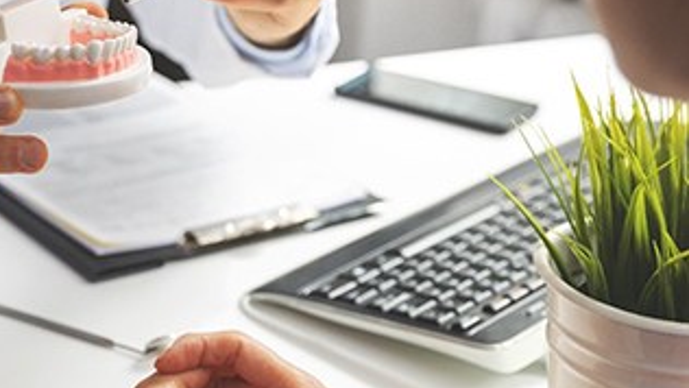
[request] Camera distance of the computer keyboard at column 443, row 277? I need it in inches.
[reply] around 45.7 in
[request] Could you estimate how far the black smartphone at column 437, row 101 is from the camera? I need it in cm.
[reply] around 143.3 cm
